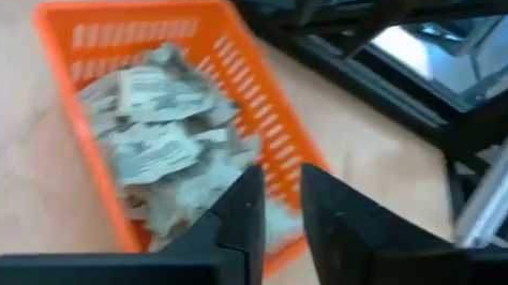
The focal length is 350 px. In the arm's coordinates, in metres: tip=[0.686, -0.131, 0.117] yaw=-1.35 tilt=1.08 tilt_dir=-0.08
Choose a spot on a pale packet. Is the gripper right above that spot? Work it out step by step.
Pale packet: pixel (274, 223)
Spot straight below the gripper: (167, 257)
Error right in the picture ≈ 0.042 m
Error up in the picture ≈ 0.012 m
Picture right, in the arm's axes = (cos(yaw), sin(yaw)) = (cos(-1.35), sin(-1.35)) = (0.219, -0.976)
Picture up, in the arm's axes = (-sin(yaw), cos(yaw)) = (0.976, 0.219)
Move = error right × picture right + error up × picture up = 0.042 × (0.219, -0.976) + 0.012 × (0.976, 0.219) = (0.021, -0.038) m
Goal = tip + move = (0.686, -0.131) + (0.021, -0.038) = (0.707, -0.169) m
Length of the move = √(0.021² + (-0.038)²) = 0.043 m
Lined up (within 0.02 m)? 0.043 ≥ 0.02, so no
